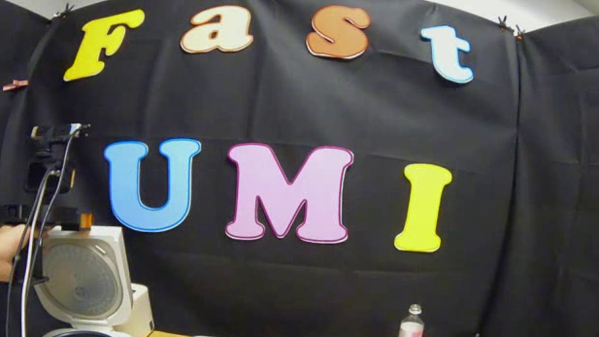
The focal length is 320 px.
Operator: hey which is further back, the surface at (361, 312) or the small bottle at (413, 335)
Robot: surface at (361, 312)
Operator: Ranking the surface at (568, 310) and the surface at (532, 167) by distance from the camera, which comes out farther?
Robot: surface at (532, 167)
Operator: What distance separates the surface at (482, 90) from the camera? Answer in millimetres. No need to be exact.
Robot: 939
